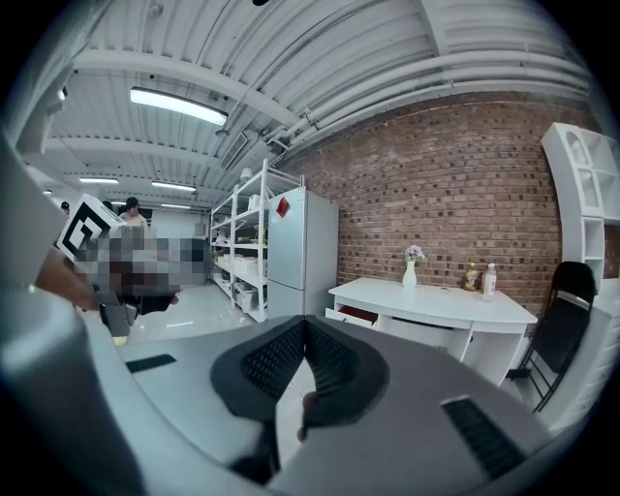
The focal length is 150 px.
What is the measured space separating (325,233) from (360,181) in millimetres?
694

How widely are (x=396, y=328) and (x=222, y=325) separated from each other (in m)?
2.007

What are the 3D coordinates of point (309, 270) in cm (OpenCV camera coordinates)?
(1.0, 21.4, 121.0)

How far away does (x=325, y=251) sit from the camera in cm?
139.0

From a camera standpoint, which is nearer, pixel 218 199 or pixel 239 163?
pixel 239 163

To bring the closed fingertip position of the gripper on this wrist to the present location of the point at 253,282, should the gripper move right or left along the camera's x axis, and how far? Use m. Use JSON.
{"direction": "left", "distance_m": 0.630}

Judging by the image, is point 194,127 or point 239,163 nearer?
point 194,127

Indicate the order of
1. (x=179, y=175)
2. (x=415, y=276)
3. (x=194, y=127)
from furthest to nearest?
(x=179, y=175), (x=194, y=127), (x=415, y=276)

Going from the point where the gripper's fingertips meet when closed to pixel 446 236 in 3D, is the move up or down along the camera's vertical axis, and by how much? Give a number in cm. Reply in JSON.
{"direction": "up", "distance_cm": 11.7}

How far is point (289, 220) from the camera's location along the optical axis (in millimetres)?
1257

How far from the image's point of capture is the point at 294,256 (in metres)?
1.202

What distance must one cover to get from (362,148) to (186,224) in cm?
624.0

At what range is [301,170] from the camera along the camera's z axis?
2.091 m

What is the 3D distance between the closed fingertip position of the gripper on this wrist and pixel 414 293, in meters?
1.071

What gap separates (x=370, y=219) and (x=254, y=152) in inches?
87.23

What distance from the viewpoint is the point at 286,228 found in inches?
50.58

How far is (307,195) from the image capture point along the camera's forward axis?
1.175 m

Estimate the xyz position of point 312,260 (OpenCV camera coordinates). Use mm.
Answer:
(34, 128, 1238)

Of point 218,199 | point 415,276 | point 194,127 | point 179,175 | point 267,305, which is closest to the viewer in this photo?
point 415,276

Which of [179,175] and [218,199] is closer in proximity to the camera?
[179,175]

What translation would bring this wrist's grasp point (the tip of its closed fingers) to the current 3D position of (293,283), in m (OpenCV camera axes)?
(-0.121, 0.270, 1.104)

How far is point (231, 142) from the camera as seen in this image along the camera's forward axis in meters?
2.314

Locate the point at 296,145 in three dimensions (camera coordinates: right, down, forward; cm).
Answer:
(-16.8, -147.0, 193.9)

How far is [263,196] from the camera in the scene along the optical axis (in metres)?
1.506

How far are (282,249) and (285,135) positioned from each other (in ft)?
5.172

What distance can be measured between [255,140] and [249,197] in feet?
3.097

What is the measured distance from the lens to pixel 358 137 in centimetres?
142.9
